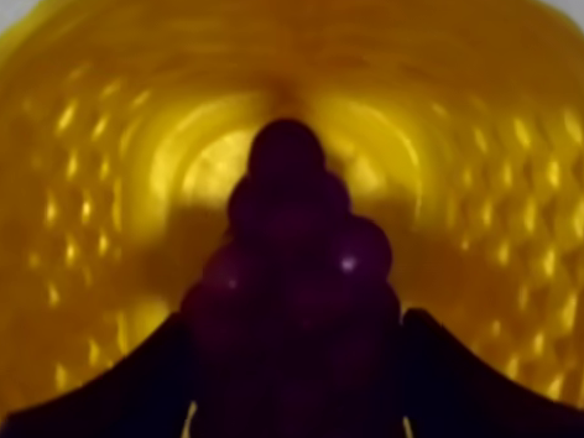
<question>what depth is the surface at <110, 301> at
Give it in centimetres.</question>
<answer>around 16.3 centimetres</answer>
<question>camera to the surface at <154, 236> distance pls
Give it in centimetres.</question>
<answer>around 18.1 centimetres</answer>
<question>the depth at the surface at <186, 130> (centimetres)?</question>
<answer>around 17.5 centimetres</answer>
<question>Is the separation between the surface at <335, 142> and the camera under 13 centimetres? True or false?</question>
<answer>false</answer>
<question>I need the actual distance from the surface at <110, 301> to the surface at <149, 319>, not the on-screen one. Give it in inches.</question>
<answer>around 0.9 inches</answer>
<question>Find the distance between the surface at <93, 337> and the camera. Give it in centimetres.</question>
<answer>around 15.3 centimetres</answer>
